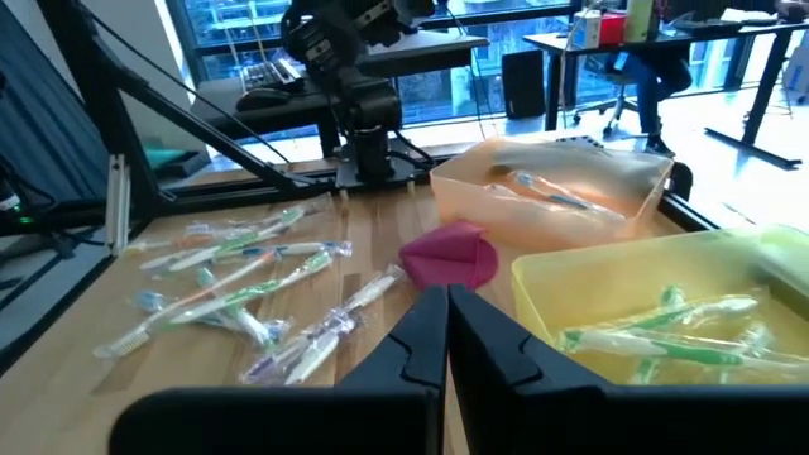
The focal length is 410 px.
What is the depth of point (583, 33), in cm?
212.9
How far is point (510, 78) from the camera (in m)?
3.57
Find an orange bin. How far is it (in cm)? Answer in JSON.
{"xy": [616, 178], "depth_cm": 56.3}
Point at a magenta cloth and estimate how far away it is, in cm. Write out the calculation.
Position in the image: (448, 258)
Edge pixels: (413, 280), (487, 243)
Size in the image = √((487 − 413)² + (280 − 243)²) = 83 px
Physical size ≈ 9.4 cm
Depth = focal length × physical size ÷ size in the image = 410 × 9.4 ÷ 83 = 46.4 cm
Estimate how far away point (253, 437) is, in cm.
3.5
